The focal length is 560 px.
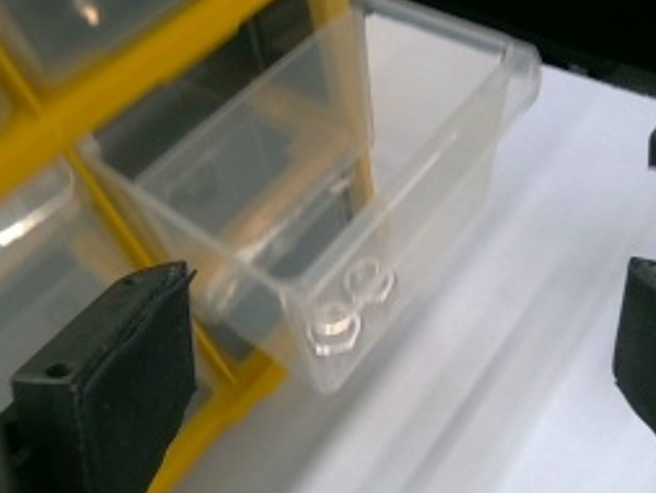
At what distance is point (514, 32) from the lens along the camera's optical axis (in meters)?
1.285

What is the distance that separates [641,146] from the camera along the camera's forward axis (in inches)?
15.81

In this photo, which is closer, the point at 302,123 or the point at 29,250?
the point at 29,250

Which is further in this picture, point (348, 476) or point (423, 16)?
point (348, 476)

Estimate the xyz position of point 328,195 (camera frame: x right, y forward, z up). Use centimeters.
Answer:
(0.0, 28.2, 2.5)

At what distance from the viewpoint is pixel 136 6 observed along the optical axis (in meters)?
0.181

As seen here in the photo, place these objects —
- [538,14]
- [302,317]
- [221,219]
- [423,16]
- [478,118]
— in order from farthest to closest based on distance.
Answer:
[538,14]
[221,219]
[423,16]
[478,118]
[302,317]

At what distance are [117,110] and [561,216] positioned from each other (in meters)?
0.299

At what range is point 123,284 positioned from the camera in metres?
0.088

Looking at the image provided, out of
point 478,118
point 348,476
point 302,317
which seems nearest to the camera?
point 302,317

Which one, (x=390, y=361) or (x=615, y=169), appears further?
(x=615, y=169)

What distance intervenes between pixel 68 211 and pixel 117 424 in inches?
5.43

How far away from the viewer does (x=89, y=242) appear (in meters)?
0.204

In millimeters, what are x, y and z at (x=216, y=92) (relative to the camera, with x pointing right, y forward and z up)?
(-46, 237, 64)

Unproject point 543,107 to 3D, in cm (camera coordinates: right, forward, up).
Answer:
(17.1, 44.3, 11.0)

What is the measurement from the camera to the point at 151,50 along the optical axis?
183 mm

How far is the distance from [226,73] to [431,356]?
0.195 metres

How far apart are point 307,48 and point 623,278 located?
25.2cm

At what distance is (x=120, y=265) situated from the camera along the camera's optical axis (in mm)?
220

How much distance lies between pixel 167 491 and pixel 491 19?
1.282 metres

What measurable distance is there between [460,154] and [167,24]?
105 millimetres

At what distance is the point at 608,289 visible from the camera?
13.33 inches

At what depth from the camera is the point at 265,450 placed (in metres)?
0.314
